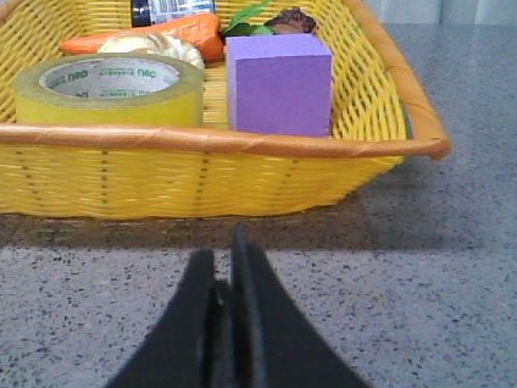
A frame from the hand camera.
Measuring x from the photo's centre, increasing to the left, is the orange carrot's horizontal error negative or positive?
positive
Turning the picture a quarter turn clockwise, is the orange carrot then above or below the purple block at pixel 279,84?
above
